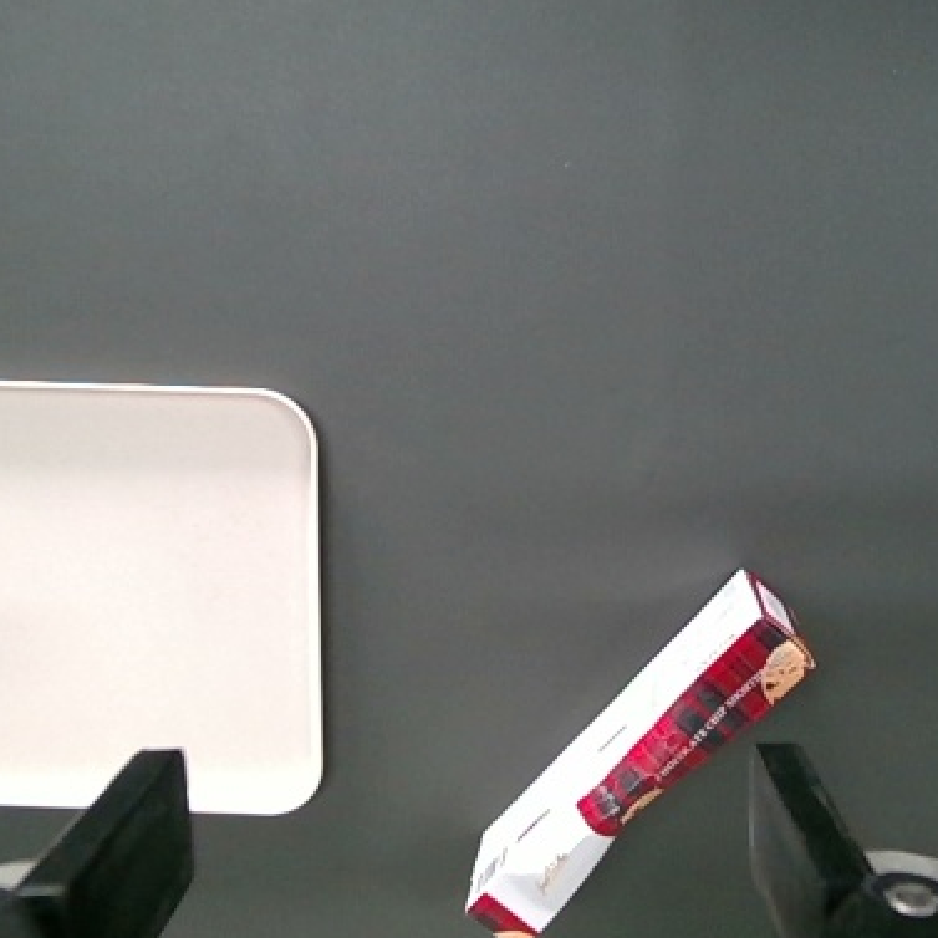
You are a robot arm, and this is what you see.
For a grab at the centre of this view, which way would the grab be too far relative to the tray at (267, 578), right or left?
Right.
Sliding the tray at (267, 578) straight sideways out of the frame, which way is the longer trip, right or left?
Right.
